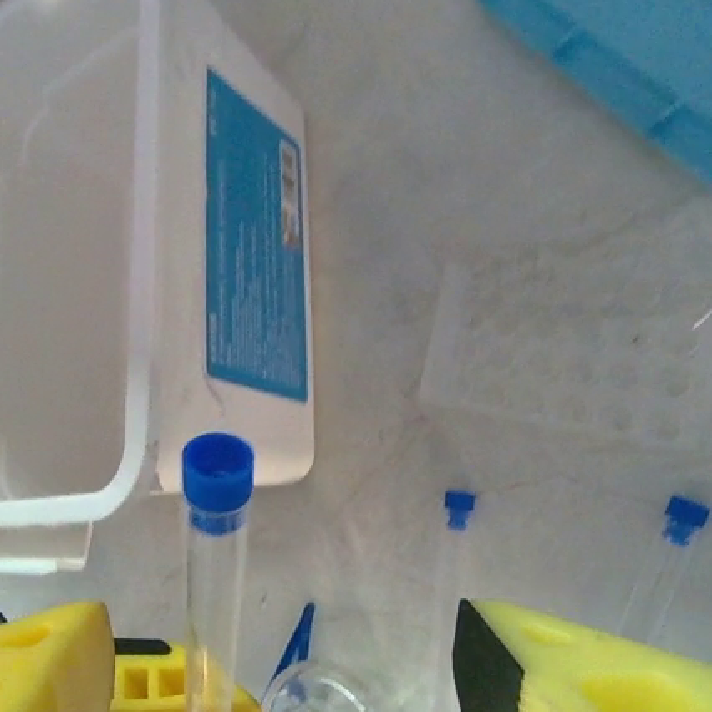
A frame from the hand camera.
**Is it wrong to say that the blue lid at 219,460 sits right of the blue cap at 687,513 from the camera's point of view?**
yes

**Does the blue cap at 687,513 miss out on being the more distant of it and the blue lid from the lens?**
no

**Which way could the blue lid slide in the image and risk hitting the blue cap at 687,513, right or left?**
right

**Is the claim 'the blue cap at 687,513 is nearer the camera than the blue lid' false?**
yes

